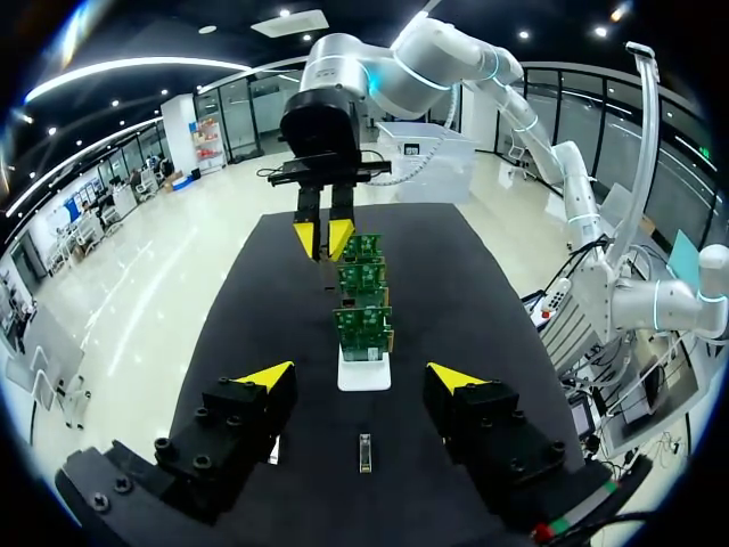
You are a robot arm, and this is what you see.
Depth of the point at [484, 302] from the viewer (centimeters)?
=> ~45.3 centimeters
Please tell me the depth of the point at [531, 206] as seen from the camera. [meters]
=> ~2.763 meters
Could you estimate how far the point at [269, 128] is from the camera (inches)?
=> ~183.6 inches
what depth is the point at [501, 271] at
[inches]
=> ~20.6 inches
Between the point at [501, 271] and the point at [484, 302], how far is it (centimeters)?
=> ~12.9 centimeters
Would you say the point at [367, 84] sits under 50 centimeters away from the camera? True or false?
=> true
